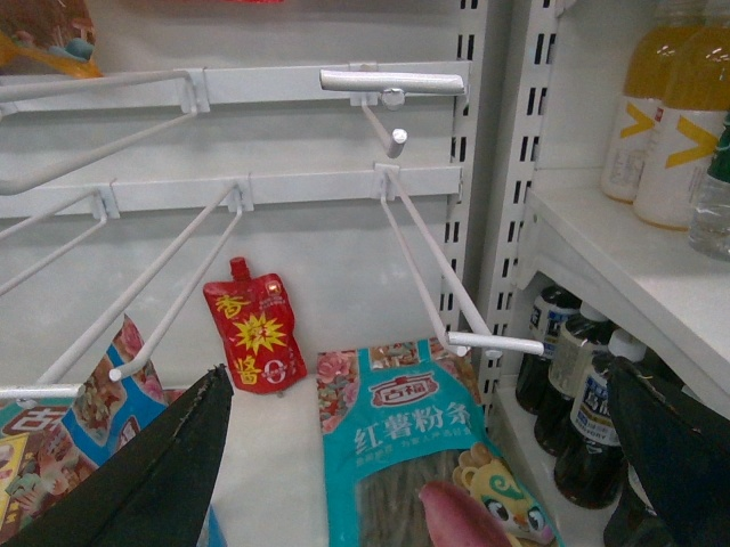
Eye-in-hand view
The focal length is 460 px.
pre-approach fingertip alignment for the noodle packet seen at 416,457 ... 3.1 cm to the right / 28.6 cm down.
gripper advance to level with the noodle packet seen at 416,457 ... 21.2 cm.
